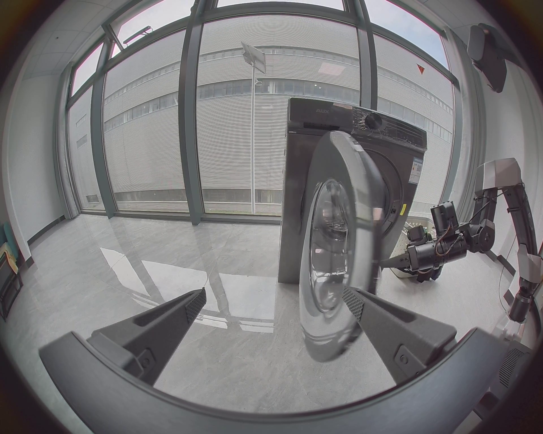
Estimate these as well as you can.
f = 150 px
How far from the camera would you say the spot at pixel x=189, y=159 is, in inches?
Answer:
Roughly 43.2 in.
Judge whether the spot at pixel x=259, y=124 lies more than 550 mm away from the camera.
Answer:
Yes.
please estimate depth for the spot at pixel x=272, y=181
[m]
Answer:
Roughly 1.272 m.
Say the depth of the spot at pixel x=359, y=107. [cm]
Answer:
Roughly 37.6 cm.
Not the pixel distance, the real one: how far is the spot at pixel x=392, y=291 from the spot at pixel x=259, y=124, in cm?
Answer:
Roughly 149.7 cm.
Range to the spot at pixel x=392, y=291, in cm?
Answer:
Roughly 64.8 cm.
